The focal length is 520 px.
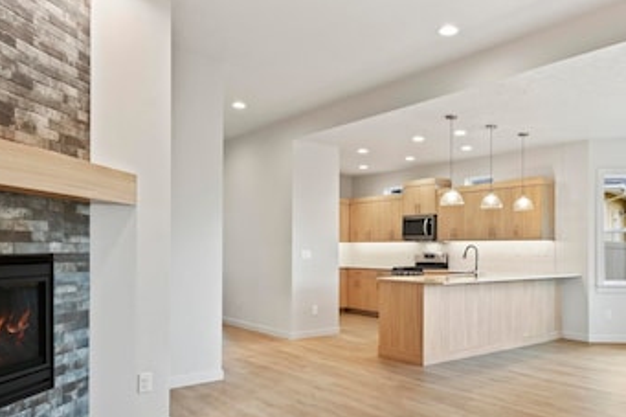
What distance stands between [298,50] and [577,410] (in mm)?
3979

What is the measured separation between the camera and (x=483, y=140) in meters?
7.54

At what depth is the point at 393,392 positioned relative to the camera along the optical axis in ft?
15.2

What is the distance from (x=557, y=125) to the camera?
642 centimetres

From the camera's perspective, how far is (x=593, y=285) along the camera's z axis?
705 cm

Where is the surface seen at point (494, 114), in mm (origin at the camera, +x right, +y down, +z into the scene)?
(2122, -1080, 5924)

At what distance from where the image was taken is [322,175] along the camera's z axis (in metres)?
7.83

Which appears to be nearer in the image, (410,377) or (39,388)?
(39,388)

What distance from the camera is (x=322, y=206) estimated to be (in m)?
7.78

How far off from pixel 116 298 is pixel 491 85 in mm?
3618

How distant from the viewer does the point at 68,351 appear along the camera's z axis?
11.1ft

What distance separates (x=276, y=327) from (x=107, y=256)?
4280mm

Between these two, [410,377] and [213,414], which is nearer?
[213,414]

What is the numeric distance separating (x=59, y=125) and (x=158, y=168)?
67 centimetres

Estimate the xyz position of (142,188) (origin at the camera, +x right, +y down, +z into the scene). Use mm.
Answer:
(-1142, -127, 3769)

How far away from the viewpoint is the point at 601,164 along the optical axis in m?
7.16

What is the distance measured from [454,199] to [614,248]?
2632mm

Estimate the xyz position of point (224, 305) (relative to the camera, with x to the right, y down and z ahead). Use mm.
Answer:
(-1397, 1611, 8734)

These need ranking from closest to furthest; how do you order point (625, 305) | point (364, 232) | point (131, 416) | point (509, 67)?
point (131, 416) < point (509, 67) < point (625, 305) < point (364, 232)

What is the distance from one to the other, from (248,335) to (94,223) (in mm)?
4460

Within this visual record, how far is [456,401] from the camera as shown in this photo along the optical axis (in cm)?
429

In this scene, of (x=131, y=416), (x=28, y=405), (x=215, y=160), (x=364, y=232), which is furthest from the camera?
(x=364, y=232)

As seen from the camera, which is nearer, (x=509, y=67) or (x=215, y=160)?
(x=509, y=67)
